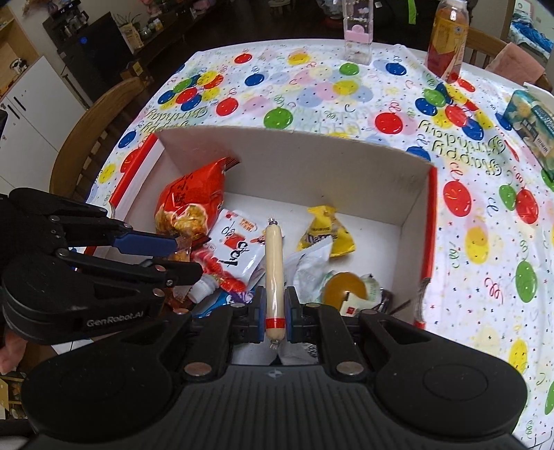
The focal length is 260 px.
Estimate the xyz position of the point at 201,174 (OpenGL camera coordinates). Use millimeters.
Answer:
(-71, 55, -242)

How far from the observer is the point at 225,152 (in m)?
0.25

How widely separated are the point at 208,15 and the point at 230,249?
13.285ft

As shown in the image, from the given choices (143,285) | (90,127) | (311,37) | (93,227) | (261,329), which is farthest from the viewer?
(311,37)

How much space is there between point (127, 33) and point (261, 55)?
2.25m

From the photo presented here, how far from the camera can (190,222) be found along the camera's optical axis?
231 millimetres

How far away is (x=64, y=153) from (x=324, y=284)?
2.059 ft

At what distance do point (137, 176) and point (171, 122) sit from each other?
231mm

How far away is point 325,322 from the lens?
0.08 meters

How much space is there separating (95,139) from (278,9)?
2.95 metres

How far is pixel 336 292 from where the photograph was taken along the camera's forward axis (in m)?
0.20

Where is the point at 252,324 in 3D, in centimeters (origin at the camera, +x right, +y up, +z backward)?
(-0.8, -3.4, -9.0)

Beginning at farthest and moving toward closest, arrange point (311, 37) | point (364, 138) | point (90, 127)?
point (311, 37)
point (90, 127)
point (364, 138)

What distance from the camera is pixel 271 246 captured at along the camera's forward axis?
15.5 cm

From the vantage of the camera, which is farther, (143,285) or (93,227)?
(93,227)

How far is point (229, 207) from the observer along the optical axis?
309 mm

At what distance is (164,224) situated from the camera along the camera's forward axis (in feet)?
0.79

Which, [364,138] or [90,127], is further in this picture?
[90,127]

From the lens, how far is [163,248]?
0.646 ft

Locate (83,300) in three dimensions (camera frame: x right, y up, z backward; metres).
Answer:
(-0.078, -0.029, -0.082)

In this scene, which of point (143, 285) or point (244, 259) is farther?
point (244, 259)

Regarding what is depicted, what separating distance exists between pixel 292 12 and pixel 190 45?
4.049ft

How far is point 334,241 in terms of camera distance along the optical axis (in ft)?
0.78
